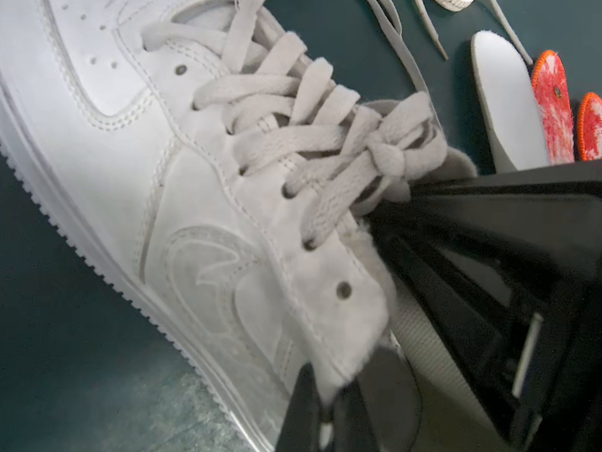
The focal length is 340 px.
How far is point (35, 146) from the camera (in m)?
0.102
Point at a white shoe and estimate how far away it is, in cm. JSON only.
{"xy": [191, 150], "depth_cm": 10.1}
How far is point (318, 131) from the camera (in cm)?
10.7
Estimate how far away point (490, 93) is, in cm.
28.6
